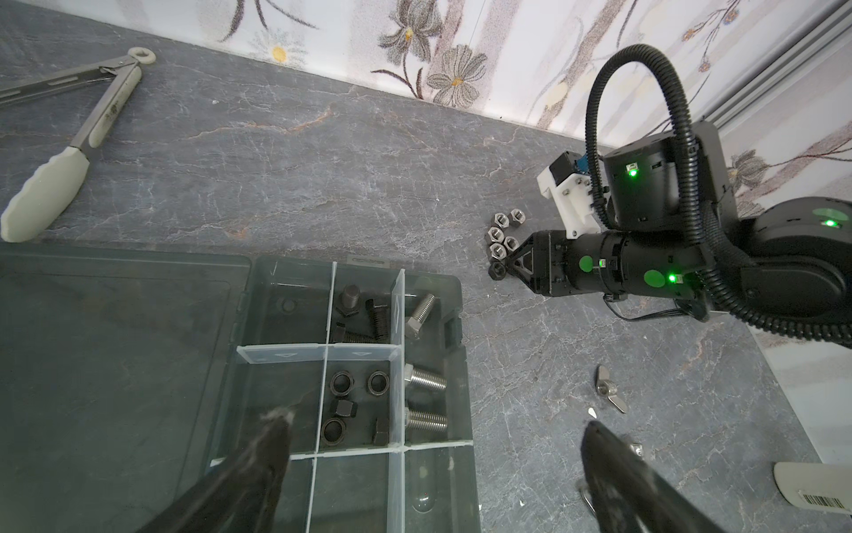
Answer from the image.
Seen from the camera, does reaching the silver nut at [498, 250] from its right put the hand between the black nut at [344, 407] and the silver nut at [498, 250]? No.
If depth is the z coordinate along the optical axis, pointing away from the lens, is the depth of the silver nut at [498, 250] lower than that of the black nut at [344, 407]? No.
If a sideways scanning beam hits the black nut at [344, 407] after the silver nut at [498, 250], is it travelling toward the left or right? Left.
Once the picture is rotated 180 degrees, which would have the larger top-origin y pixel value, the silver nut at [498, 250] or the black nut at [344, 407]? The silver nut.
